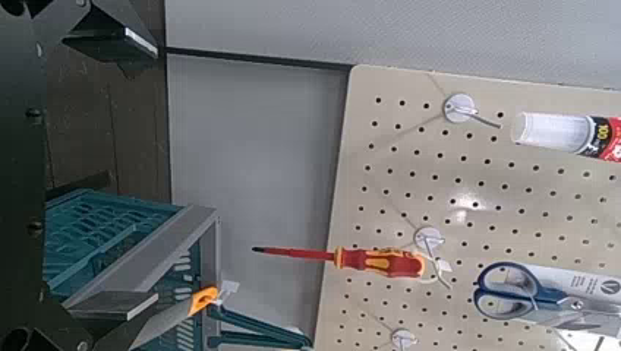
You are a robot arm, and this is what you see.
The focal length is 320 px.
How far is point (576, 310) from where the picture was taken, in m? 0.344 m
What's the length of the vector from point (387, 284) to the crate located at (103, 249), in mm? 364 mm
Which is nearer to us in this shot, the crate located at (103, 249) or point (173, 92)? the crate located at (103, 249)
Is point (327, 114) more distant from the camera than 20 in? no
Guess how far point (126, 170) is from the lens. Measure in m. 0.410 m
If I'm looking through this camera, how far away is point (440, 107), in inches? 15.1 in
